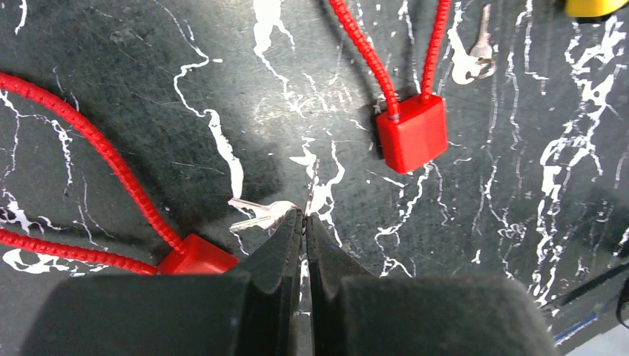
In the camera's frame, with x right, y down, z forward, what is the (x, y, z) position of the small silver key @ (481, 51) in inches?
(3.8, -2.8, 7.0)
